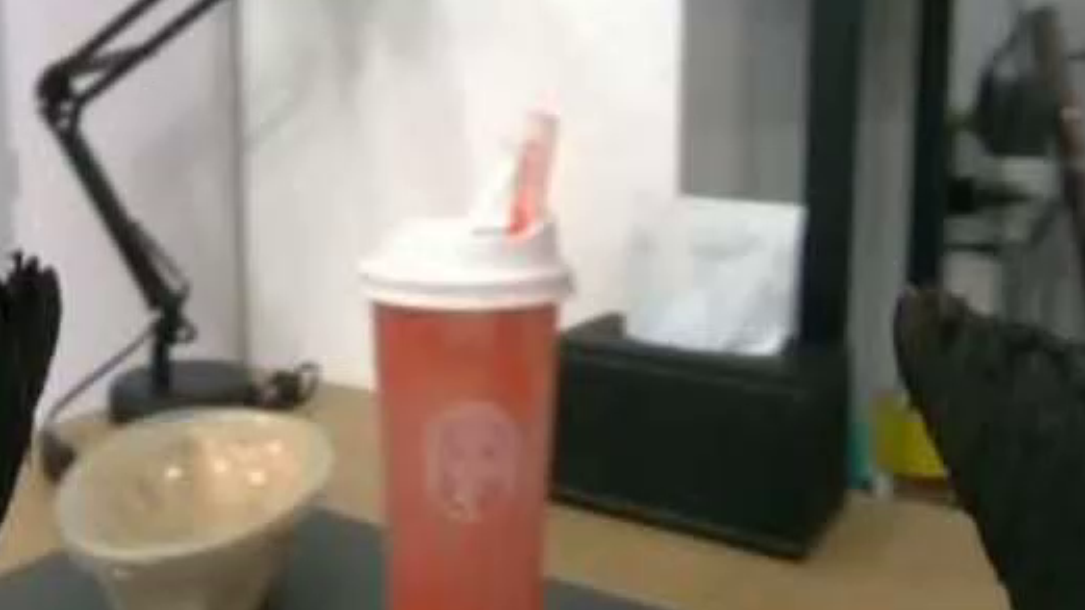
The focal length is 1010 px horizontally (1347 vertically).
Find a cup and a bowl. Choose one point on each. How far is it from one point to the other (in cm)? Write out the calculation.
Cup: at (467, 298), depth ≈ 38.2 cm
Bowl: at (182, 506), depth ≈ 64.7 cm
Difference in the image plane ≈ 19.1 cm
Depth difference = 64.7 - 38.2 = 26.5 cm
Distance = sqrt(difference in the image plane^2 + depth difference^2) = sqrt(19.1^2 + 26.5^2) = 32.7 cm
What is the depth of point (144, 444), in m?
0.64
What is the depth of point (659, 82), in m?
0.88
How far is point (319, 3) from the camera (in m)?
1.10
